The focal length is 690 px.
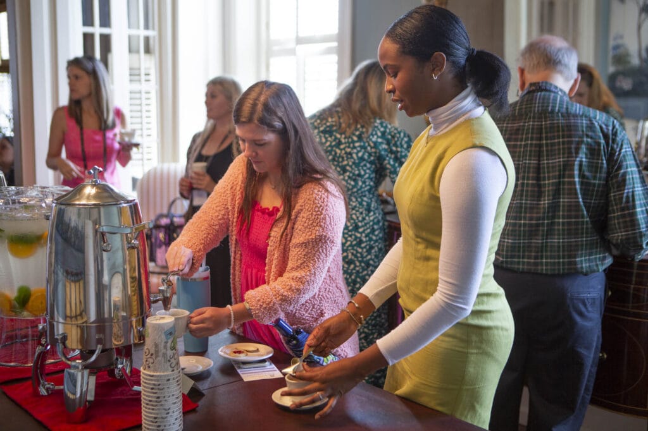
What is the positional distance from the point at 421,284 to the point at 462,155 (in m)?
0.31

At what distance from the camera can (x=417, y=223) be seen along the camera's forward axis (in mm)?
1406

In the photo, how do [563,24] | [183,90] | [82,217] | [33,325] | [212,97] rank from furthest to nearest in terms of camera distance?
[183,90] > [212,97] > [563,24] > [33,325] > [82,217]

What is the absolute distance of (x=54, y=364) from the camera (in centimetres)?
153

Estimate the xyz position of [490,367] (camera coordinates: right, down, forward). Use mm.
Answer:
(356, 326, 1470)

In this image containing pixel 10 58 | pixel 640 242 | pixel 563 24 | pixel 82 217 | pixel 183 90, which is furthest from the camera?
pixel 183 90

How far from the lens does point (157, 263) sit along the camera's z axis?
4.73 meters

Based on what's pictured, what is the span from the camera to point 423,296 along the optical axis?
1.44 meters

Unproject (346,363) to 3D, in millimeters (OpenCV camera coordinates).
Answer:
(41, 272, 1261)

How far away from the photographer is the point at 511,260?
239 centimetres

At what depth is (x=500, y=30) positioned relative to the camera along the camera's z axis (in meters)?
3.22

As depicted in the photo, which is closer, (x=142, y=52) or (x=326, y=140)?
(x=326, y=140)

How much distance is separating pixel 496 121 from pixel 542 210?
1.22 feet

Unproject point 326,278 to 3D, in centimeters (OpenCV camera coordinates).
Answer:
(1, 17, 190)

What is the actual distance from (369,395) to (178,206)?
12.4 ft

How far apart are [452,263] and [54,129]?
3568mm

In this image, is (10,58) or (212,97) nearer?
(212,97)

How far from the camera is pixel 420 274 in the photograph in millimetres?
1442

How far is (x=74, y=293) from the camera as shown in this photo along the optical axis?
4.18 feet

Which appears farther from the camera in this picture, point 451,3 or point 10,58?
point 10,58

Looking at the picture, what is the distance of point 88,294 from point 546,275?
1609mm

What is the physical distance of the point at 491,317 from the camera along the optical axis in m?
1.46

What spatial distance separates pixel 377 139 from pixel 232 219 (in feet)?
3.96
